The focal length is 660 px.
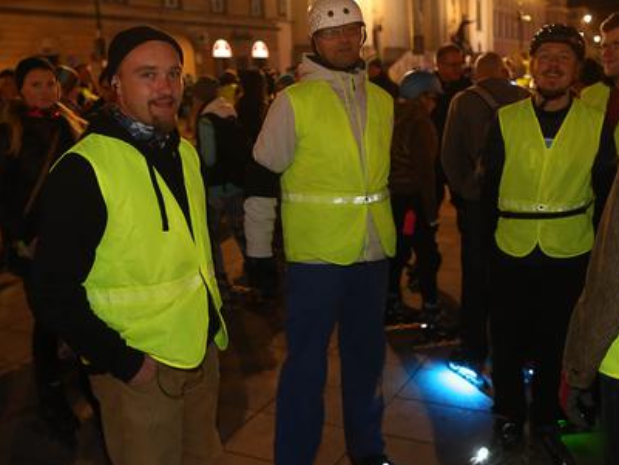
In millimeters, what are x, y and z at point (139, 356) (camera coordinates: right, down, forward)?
(-557, 407, 2239)

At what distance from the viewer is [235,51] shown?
1393 inches

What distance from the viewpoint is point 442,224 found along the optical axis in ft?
31.5

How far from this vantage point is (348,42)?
3.20m

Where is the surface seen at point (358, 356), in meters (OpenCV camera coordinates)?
(0.26, 0.64, 3.44)

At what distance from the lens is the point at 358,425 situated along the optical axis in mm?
3520

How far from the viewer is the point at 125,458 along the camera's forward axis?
235 centimetres

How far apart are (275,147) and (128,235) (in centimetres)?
110

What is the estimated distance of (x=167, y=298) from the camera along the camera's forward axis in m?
2.31

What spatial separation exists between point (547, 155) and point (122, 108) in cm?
203

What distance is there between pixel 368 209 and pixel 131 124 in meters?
1.32

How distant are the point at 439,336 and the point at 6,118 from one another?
3540 millimetres

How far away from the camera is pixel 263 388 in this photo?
186 inches

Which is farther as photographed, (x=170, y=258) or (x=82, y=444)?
(x=82, y=444)

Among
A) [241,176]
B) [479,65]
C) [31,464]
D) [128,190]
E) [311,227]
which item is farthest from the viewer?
[241,176]

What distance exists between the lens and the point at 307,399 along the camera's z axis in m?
3.33

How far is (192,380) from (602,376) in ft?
4.94

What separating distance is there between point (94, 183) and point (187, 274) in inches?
17.9

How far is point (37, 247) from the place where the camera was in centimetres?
224

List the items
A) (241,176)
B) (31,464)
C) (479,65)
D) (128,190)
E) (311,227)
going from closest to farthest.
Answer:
(128,190) → (311,227) → (31,464) → (479,65) → (241,176)

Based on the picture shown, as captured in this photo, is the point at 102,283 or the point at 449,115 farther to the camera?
the point at 449,115

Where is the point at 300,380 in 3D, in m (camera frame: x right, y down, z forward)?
(-0.04, 0.74, 3.32)

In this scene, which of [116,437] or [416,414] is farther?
[416,414]
